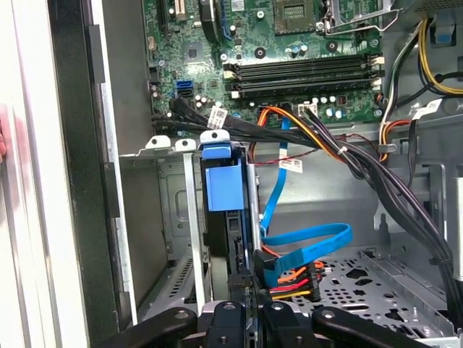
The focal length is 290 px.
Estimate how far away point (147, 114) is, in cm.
28.1
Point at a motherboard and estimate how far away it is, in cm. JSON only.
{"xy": [239, 56], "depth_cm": 30.2}
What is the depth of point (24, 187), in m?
0.342
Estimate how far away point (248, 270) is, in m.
0.172
